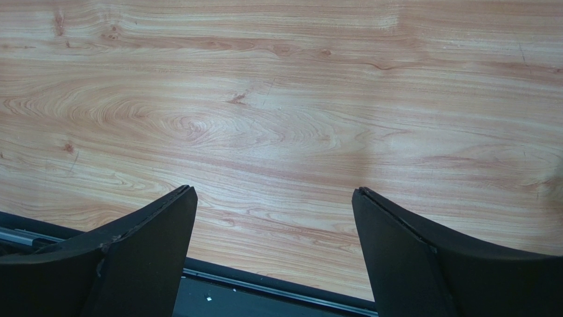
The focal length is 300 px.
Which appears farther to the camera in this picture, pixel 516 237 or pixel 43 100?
pixel 43 100

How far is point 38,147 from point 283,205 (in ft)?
1.223

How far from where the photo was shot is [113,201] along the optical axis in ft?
1.315

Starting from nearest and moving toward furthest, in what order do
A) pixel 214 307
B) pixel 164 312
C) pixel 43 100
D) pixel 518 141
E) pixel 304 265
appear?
pixel 164 312 → pixel 518 141 → pixel 304 265 → pixel 214 307 → pixel 43 100

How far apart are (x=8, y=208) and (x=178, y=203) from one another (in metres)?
0.502

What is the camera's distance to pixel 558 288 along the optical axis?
4.6cm

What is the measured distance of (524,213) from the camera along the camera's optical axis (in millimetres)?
289

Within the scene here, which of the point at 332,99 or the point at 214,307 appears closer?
the point at 332,99

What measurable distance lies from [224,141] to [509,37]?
0.303 m

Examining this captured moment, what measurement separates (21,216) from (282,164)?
421mm

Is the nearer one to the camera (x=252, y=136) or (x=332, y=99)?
(x=332, y=99)

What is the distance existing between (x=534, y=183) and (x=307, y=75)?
9.50 inches

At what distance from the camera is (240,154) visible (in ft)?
1.153

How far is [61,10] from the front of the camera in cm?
39.5

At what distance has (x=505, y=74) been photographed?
28.3 cm

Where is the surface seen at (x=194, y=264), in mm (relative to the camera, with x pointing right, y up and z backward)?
(-110, -134, -379)

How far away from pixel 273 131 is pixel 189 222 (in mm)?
211

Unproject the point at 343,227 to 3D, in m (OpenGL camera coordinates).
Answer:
(0.068, -0.076, -0.330)

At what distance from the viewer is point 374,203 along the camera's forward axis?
11.7 cm

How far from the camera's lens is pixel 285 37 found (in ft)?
1.076

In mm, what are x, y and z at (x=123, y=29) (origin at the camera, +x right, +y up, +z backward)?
(-202, 164, -374)

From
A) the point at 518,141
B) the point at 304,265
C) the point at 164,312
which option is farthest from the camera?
the point at 304,265

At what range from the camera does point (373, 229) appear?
119mm
